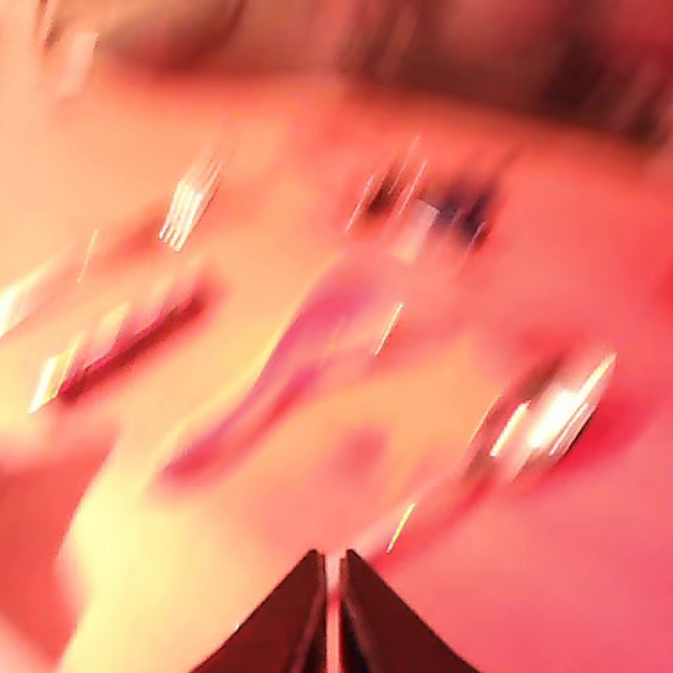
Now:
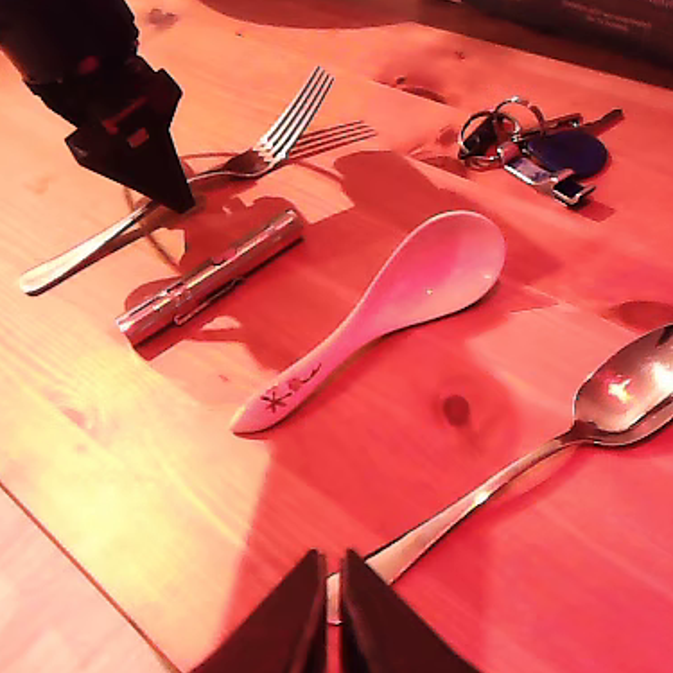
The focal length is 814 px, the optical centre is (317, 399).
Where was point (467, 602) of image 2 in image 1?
hidden
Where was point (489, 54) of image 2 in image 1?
[382, 116]
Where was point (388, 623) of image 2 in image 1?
on the gripper
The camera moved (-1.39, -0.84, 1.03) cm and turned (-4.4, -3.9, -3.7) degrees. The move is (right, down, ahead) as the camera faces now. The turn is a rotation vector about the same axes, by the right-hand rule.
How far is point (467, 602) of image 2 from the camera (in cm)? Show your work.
In image 1: hidden, so can't triangulate
Estimated depth: about 30.3 cm
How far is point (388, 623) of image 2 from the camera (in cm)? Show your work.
In image 1: it moves with the camera, so can't triangulate
Estimated depth: about 10.3 cm
